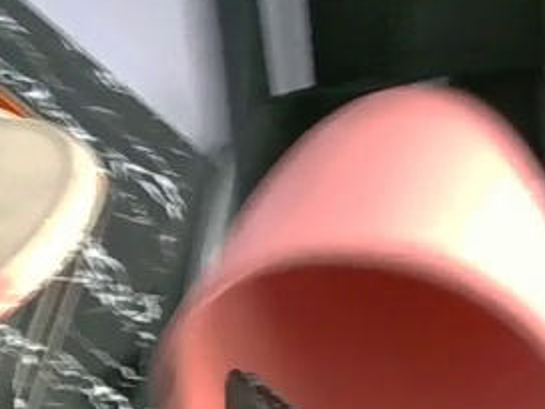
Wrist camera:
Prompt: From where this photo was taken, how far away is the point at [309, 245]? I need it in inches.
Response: 5.2 inches or so.

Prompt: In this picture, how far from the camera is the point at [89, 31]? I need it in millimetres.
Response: Somewhere near 855 millimetres.

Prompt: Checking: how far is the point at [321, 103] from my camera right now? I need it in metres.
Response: The point at [321, 103] sits about 0.242 metres away.

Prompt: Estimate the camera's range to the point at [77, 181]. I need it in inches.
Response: 15.2 inches from the camera.

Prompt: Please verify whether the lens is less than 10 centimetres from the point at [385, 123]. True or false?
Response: false

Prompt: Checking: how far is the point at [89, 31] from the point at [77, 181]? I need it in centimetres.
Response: Best guess: 51.3 centimetres.

